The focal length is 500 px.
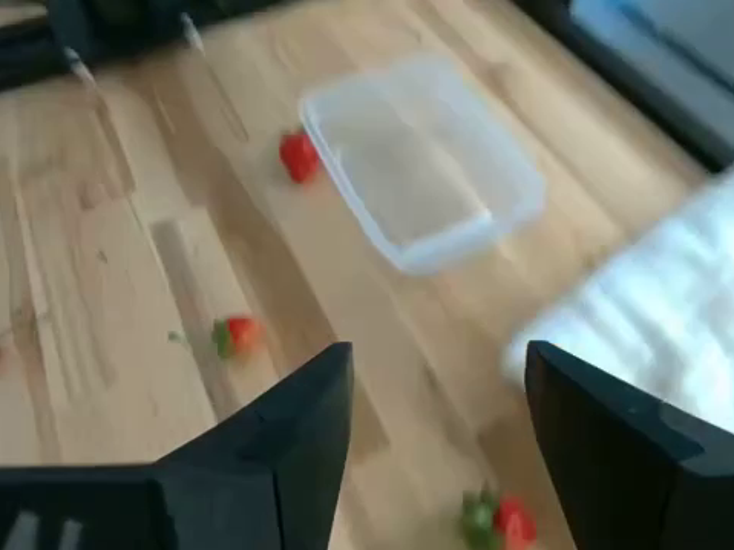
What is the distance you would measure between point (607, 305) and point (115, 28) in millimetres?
495

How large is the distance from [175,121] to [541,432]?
439 mm

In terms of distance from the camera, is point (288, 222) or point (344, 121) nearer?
point (288, 222)

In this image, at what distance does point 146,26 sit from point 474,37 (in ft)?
1.040

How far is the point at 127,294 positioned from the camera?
0.359 metres

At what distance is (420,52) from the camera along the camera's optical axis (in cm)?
47.8

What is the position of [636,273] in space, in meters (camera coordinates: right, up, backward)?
(0.171, 0.001, -0.302)

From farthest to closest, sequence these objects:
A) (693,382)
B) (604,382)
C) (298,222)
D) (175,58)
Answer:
(175,58), (298,222), (693,382), (604,382)

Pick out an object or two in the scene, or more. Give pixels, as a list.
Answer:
- clear tupperware tub [422, 163]

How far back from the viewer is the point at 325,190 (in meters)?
0.397

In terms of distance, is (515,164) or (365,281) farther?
(515,164)

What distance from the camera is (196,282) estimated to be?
36.1 cm

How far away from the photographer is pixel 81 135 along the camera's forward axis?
1.463 feet

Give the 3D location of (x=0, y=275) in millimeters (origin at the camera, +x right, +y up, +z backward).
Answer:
(-264, 0, -375)

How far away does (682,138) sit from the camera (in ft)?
1.276

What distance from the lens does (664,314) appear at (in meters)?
0.285

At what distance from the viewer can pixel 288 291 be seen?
351mm

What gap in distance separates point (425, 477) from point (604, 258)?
0.199 meters
